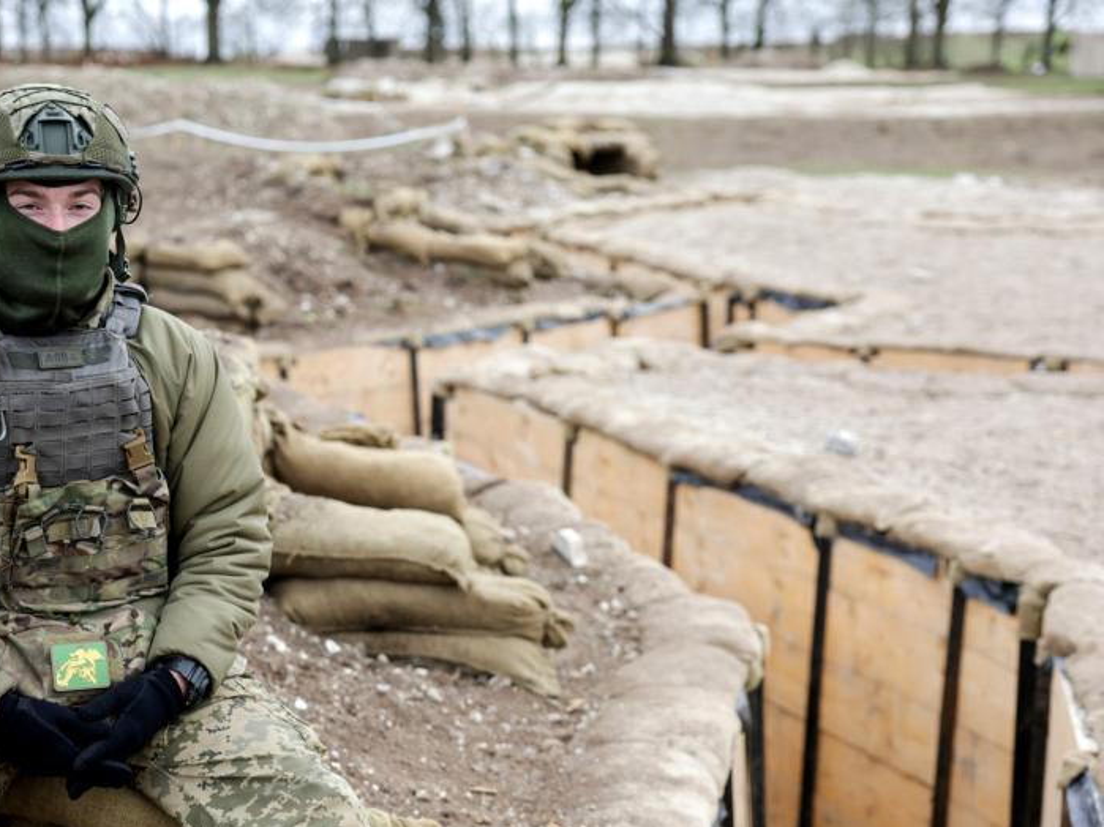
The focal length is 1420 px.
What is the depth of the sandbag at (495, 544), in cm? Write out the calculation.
Endpoints: (462, 512), (526, 575)
True span ≈ 32.5 cm
Span in pixels = √((526 − 462)² + (575 − 512)²) = 90 px
Depth = focal length × true span ÷ span in pixels = 1420 × 32.5 ÷ 90 = 512.8 cm
